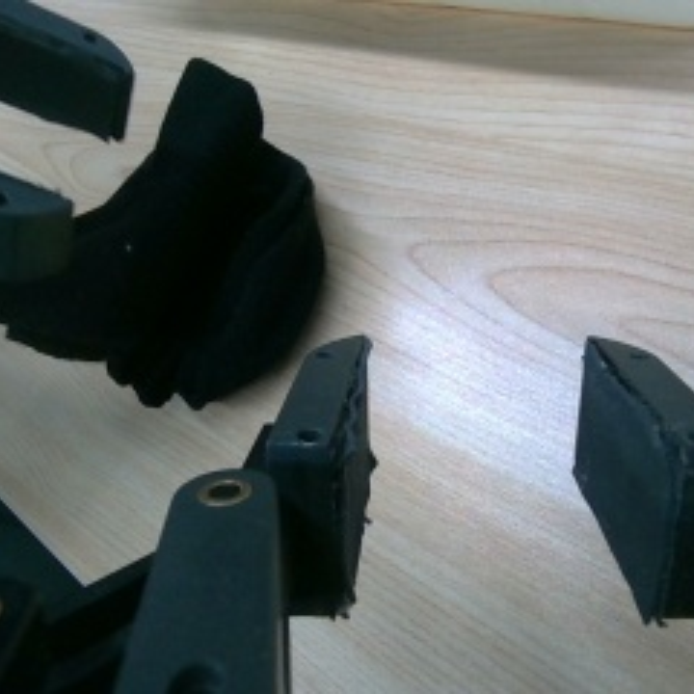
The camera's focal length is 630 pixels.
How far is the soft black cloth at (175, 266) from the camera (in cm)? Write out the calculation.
True span: about 8.5 cm
Edges: (82, 358), (290, 156)
Span in the image = sqrt((290 - 82)^2 + (358 - 156)^2) = 290 px
Distance from the camera = focal length * true span / span in the image = 630 * 8.5 / 290 = 18.5 cm
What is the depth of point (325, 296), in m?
0.197
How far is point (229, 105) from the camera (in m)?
0.169
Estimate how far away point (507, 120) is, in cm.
19.7
